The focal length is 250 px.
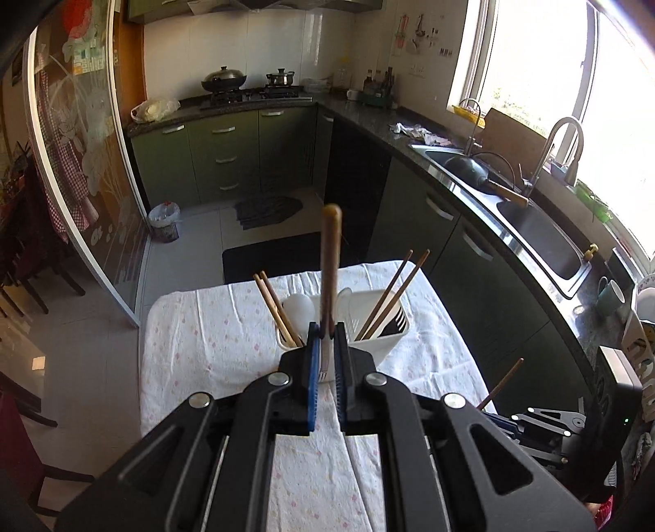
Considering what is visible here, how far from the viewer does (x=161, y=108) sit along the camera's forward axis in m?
1.10

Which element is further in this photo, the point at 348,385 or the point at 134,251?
the point at 134,251

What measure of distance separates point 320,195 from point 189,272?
42.90 inches

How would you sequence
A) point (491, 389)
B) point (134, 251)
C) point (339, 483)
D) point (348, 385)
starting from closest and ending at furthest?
1. point (348, 385)
2. point (339, 483)
3. point (491, 389)
4. point (134, 251)

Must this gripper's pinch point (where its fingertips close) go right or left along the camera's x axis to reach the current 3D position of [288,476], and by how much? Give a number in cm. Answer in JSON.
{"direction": "left", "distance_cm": 5.1}

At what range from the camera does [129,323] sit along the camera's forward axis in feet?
3.59

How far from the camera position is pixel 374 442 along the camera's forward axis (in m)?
0.30

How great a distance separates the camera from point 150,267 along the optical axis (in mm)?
1386

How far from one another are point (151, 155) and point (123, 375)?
134.7 cm

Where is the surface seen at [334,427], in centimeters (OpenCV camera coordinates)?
(1.3, 23.3, 31.9)

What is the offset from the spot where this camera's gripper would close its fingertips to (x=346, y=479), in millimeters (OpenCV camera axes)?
(31, 264, 134)

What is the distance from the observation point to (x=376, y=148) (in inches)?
39.42

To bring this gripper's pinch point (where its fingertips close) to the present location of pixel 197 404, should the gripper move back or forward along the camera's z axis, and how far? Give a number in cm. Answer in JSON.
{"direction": "back", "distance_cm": 6.7}

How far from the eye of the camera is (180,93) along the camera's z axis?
1.39 meters

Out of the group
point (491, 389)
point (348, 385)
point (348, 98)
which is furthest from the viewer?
point (348, 98)

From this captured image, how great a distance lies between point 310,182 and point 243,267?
3.084 ft

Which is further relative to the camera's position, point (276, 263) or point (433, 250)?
point (276, 263)

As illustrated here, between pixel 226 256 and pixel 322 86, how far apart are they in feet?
5.21

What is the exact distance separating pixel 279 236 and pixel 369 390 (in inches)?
64.83

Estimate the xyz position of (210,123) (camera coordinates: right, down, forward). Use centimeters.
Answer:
(-72.9, -92.4, 128.3)

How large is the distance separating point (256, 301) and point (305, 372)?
39.2 centimetres

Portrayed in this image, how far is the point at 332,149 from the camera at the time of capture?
4.682 ft

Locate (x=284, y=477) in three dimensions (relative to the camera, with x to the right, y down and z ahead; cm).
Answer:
(-5.7, 29.3, 26.0)

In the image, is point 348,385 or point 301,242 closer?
point 348,385

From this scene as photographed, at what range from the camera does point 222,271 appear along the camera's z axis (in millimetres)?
1428

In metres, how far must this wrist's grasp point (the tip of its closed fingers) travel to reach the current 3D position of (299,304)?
0.15

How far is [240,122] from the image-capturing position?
1363 mm
